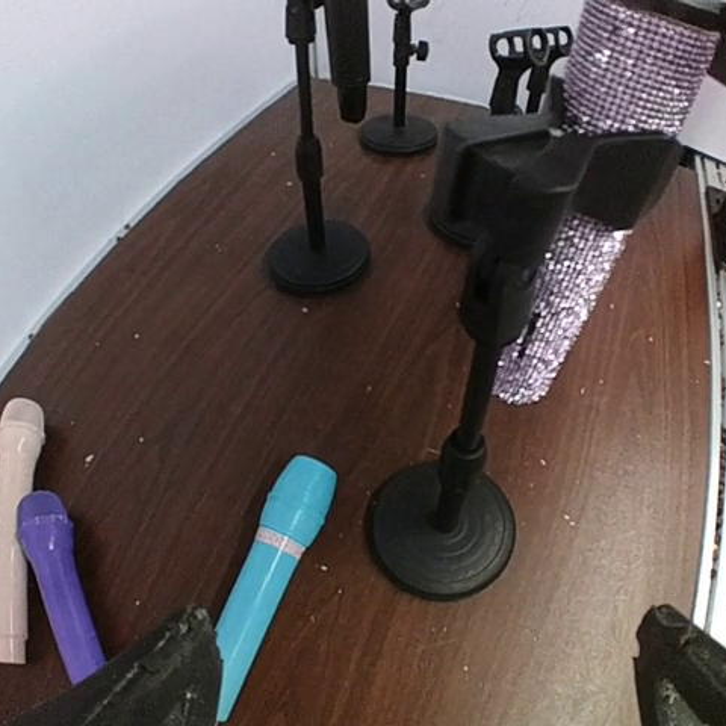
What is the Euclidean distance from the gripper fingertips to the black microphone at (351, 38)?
about 0.380 m
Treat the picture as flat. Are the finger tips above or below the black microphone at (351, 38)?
below
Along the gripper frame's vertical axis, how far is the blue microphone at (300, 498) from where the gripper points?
down by 0.131 m
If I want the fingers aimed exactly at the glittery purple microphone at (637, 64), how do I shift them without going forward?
right by 0.061 m, up by 0.121 m
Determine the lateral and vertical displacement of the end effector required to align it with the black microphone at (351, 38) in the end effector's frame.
left by 0.057 m, up by 0.184 m
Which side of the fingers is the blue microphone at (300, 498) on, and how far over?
left by 0.089 m
